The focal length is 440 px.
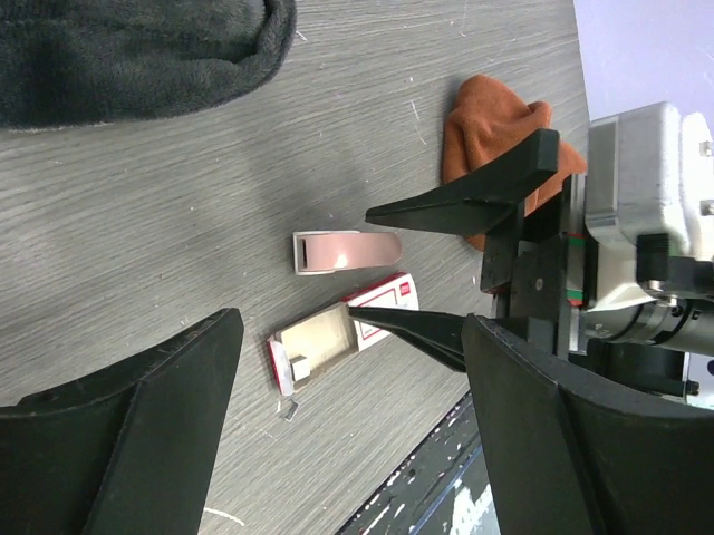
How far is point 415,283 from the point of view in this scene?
0.371 meters

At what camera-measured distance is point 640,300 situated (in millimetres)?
166

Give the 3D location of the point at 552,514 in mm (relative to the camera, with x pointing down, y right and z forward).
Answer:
(47, 38, 83)

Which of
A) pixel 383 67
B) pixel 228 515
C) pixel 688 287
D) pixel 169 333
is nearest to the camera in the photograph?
pixel 688 287

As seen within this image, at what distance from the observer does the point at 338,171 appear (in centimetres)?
31.2

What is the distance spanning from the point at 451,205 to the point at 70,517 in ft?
0.678

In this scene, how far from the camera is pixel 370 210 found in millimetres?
271

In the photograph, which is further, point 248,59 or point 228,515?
point 228,515

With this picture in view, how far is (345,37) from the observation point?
1.029ft

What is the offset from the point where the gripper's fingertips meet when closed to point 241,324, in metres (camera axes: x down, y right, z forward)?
(0.002, -0.037, 0.000)

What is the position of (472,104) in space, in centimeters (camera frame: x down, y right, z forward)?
(-14.3, 10.0, 37.6)

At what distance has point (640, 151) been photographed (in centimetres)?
13.1

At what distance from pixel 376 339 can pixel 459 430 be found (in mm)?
161

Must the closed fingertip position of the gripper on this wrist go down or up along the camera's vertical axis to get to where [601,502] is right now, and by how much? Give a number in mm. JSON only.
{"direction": "down", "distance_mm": 20}

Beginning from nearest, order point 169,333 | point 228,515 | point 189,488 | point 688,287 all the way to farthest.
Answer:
point 189,488, point 688,287, point 169,333, point 228,515

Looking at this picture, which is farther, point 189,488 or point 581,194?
point 581,194

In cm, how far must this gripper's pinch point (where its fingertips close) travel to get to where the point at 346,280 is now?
17.0

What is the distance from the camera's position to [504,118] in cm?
38.5

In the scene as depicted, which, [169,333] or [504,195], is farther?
[169,333]

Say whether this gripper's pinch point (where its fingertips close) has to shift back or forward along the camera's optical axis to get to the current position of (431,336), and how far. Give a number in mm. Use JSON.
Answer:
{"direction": "forward", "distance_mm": 72}

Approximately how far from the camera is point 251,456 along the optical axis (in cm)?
27.0

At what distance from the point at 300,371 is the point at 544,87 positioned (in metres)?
0.456

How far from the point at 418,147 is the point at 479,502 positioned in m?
0.351

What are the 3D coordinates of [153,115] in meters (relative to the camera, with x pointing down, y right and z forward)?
(-0.065, -0.086, 0.183)

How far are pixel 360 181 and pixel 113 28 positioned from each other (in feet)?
0.620

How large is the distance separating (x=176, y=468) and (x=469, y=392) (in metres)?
0.372

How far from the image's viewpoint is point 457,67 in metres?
0.405
